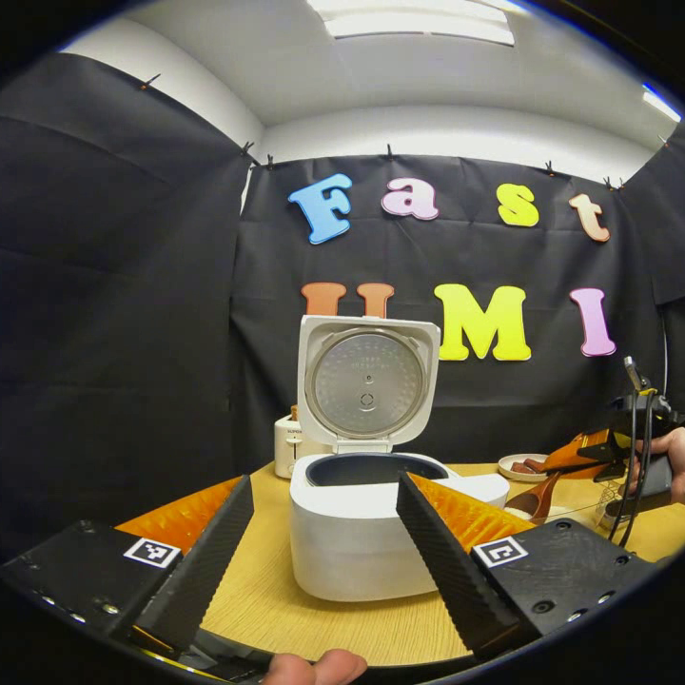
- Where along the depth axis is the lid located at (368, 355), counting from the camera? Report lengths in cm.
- Maybe 47.2 cm.
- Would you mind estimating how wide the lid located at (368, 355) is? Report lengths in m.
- Best guess: 0.226 m.
